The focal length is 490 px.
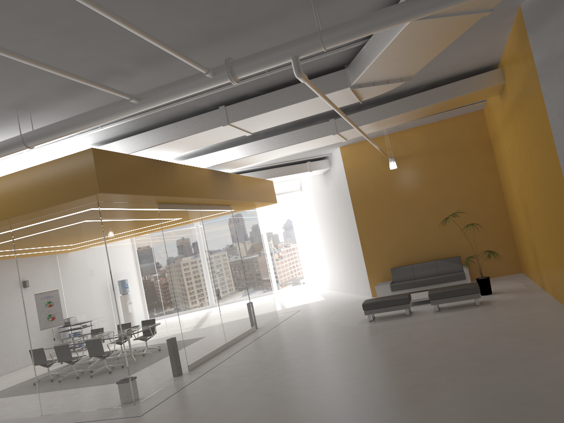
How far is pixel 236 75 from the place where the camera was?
5569 millimetres

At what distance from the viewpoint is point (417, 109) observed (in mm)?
9602

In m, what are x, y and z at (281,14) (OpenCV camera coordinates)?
(0.00, -2.20, 5.46)

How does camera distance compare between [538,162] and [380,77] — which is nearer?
[380,77]

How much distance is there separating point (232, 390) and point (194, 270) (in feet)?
11.5

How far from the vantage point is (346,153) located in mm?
14400

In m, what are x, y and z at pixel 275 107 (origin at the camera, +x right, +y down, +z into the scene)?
(-0.11, -1.65, 7.74)

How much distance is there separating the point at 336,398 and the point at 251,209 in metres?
8.53

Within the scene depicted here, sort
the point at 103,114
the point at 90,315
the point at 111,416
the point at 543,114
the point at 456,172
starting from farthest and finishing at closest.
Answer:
the point at 456,172, the point at 90,315, the point at 111,416, the point at 543,114, the point at 103,114

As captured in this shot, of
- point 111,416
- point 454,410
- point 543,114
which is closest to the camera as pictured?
point 454,410

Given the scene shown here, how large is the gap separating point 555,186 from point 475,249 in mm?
6584

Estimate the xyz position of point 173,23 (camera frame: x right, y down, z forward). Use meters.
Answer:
(-1.15, -1.99, 5.16)

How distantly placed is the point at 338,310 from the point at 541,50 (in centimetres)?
841

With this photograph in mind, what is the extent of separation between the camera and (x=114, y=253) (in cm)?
800

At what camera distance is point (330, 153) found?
1530 centimetres

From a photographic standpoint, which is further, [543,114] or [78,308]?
[78,308]

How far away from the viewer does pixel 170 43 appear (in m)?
5.61

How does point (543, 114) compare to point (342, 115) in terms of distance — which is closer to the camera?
point (543, 114)

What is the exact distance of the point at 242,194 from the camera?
12.3 metres

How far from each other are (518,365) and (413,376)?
4.08 feet

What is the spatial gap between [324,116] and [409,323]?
459cm

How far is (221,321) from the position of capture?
10923mm

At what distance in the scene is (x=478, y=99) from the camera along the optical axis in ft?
32.8
